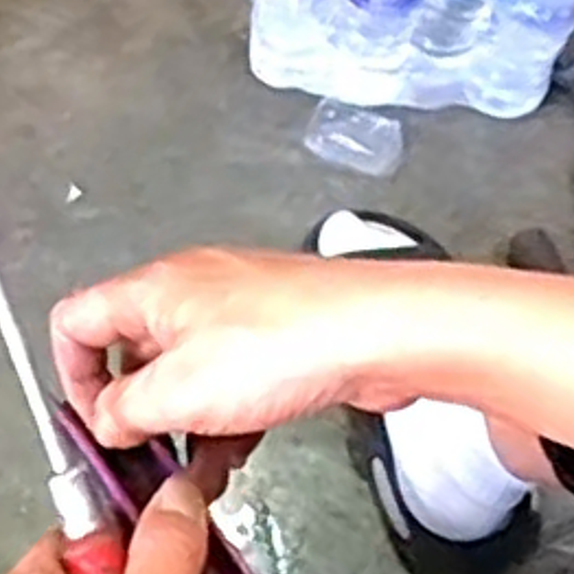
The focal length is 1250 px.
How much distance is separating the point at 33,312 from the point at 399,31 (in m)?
0.35

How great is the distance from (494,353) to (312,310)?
5.8 cm

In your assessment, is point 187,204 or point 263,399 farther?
point 187,204

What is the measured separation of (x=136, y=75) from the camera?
1.02m

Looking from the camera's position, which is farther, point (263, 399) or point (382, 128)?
point (382, 128)

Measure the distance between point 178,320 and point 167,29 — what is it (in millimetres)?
666

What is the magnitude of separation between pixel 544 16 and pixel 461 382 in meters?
0.59

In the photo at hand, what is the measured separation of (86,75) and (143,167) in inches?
3.90

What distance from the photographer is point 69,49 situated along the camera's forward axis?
102.4 cm

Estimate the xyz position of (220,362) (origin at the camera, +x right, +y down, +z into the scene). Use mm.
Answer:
(-22, 24, 406)

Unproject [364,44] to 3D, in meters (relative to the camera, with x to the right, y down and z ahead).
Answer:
(0.060, -0.188, 0.983)

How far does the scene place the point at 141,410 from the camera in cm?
42.2

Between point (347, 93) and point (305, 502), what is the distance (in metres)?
0.34

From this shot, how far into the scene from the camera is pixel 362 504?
0.88 metres

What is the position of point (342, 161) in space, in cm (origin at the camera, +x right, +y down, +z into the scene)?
(4.3, -9.8, 98.5)

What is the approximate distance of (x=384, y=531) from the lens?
867mm

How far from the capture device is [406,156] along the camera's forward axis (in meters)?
0.99

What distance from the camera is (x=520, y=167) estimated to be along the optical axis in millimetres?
998

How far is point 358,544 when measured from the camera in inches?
34.04

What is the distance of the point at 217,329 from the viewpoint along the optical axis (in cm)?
40.9
